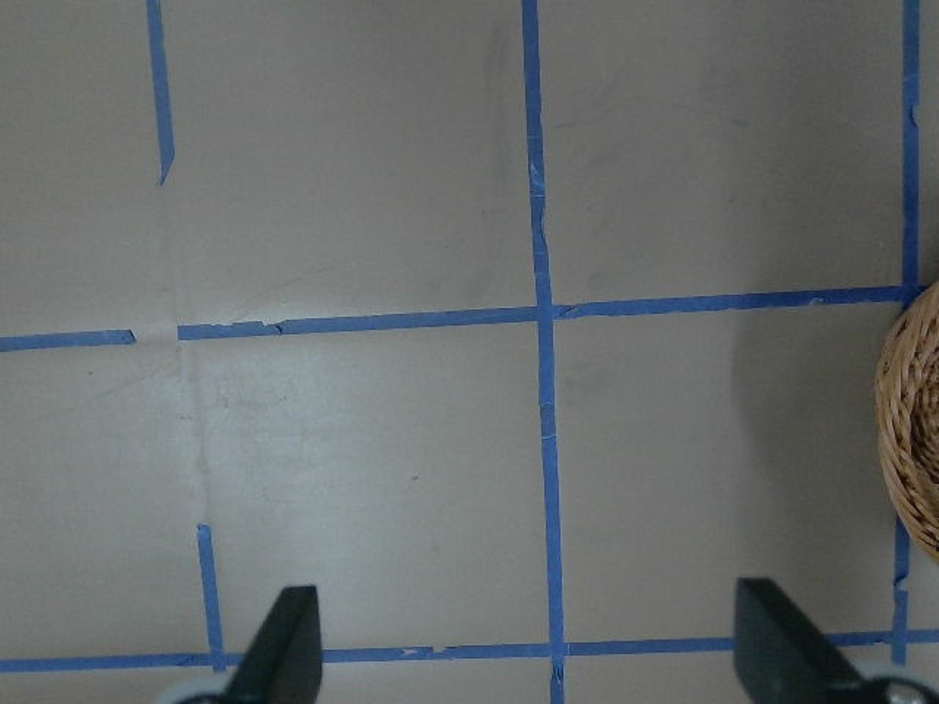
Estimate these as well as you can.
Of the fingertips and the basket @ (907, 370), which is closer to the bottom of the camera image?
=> The fingertips
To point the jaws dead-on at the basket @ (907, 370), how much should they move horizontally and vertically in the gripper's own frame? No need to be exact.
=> Right by 226 millimeters; up by 24 millimeters
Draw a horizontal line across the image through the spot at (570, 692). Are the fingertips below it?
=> No
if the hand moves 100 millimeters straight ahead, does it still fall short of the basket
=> Yes
